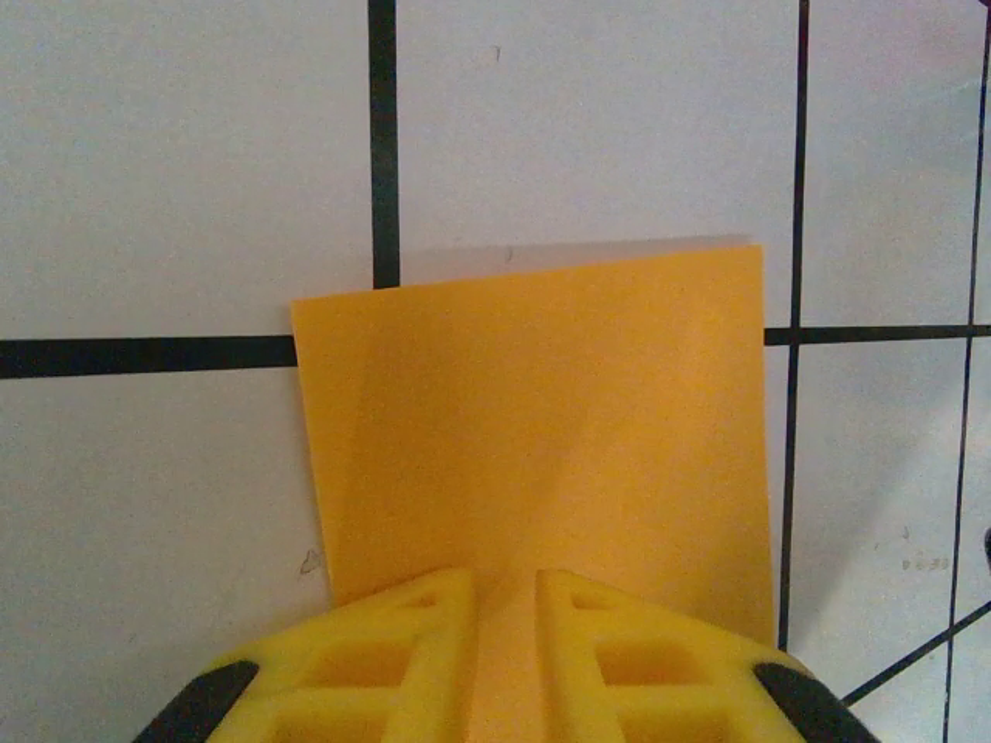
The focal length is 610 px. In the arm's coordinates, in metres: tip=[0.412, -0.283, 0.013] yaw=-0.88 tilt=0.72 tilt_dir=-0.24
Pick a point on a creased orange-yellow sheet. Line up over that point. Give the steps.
Creased orange-yellow sheet: at (507, 426)
Where the gripper would land: (490, 591)
Error right in the picture ≈ 0.002 m
Error up in the picture ≈ 0.027 m
Picture right, in the arm's axes = (cos(yaw), sin(yaw)) = (cos(-0.88), sin(-0.88)) = (0.637, -0.771)
Picture up, in the arm's axes = (-sin(yaw), cos(yaw)) = (0.771, 0.637)
Move = error right × picture right + error up × picture up = 0.002 × (0.637, -0.771) + 0.027 × (0.771, 0.637) = (0.022, 0.016) m
New position = tip + move = (0.412, -0.283) + (0.022, 0.016) = (0.434, -0.267) m
Length of the move = √(0.022² + 0.016²) = 0.027 m
Lined up already (within 0.02 m)? 0.027 ≥ 0.02, so no
